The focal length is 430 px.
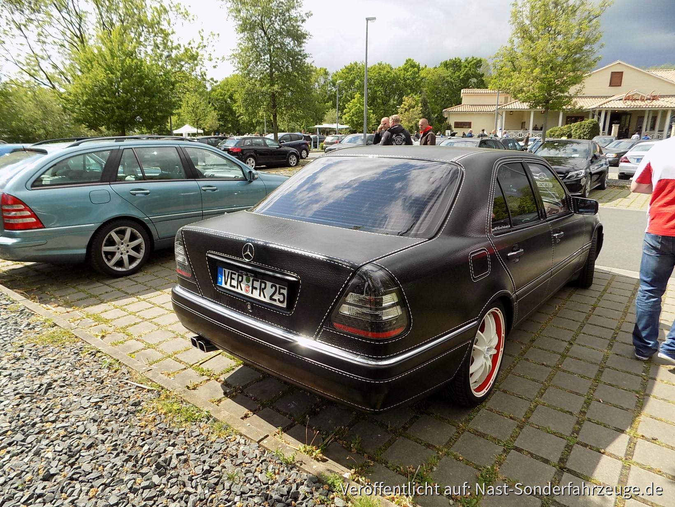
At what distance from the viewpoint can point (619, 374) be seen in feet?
11.1

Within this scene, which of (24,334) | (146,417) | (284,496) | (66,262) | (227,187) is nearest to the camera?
(284,496)

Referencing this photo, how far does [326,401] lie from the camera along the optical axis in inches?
119

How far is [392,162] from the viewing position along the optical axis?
3.11m

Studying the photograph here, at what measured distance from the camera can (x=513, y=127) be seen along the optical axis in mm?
56000

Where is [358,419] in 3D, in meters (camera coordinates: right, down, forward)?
(0.14, 1.10, 2.84)

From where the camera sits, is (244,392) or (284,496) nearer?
(284,496)

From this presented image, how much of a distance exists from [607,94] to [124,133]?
2111 inches

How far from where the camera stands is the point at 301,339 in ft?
7.55

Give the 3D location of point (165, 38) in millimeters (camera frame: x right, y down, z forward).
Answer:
(-10660, -13306, 26469)

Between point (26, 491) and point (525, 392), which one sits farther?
point (525, 392)

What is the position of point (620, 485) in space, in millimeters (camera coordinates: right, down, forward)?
(1516, 1239, 2289)

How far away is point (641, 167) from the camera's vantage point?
3.57m

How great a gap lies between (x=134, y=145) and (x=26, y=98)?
22676 millimetres

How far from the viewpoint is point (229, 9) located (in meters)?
28.9

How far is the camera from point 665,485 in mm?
2291

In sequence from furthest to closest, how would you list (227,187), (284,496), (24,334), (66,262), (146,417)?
(227,187), (66,262), (24,334), (146,417), (284,496)

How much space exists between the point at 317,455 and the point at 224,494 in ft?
1.76

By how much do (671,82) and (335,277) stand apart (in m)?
60.1

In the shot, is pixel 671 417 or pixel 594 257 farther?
pixel 594 257

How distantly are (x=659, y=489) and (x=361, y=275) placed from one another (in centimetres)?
196

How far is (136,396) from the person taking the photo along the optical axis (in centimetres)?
302

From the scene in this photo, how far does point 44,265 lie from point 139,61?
1367 cm
